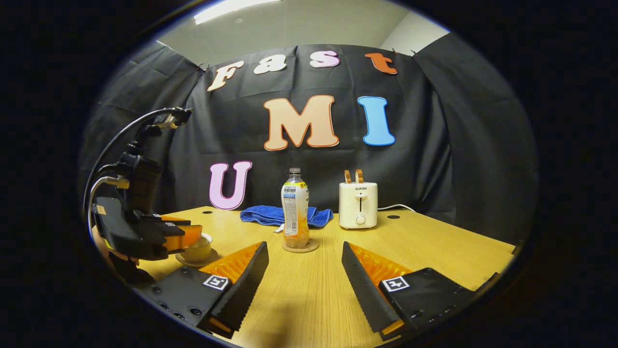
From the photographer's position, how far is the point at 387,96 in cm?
66.0

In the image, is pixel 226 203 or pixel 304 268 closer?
pixel 304 268

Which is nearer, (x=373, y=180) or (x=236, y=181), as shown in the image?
(x=373, y=180)

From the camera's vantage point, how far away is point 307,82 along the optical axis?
734 mm

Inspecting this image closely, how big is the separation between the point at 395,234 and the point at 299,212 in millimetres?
321

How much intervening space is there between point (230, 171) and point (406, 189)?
976 mm

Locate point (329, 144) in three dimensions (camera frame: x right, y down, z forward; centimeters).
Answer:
(9.2, -18.5, 72.3)

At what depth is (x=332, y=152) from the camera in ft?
2.38

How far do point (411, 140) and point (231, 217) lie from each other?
3.220 feet

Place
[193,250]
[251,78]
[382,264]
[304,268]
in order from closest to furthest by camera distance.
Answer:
[382,264] < [193,250] < [304,268] < [251,78]

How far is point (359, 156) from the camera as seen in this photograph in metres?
0.71

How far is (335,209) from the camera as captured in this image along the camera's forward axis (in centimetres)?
73.5

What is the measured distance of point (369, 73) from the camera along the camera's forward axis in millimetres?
669

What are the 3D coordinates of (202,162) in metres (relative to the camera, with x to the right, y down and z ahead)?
(-0.717, -0.116, 0.834)

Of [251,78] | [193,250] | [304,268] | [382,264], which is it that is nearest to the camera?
[382,264]

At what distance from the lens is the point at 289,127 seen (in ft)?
2.45

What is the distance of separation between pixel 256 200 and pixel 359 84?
0.95 meters

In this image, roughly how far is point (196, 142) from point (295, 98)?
75.2 cm

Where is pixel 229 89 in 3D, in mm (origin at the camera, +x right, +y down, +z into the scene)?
(-577, -719, 815)

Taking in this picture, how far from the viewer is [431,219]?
0.47m

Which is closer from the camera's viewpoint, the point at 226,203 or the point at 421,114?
the point at 421,114

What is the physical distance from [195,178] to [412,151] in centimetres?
131.9

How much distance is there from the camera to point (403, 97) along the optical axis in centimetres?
63.8
